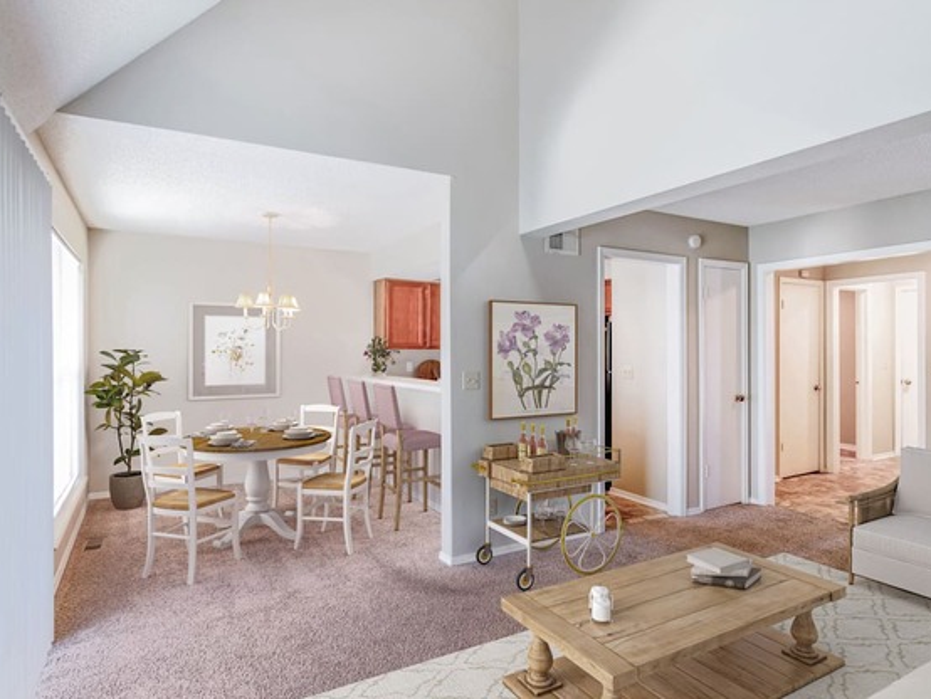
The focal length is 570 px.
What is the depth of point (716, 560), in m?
2.562
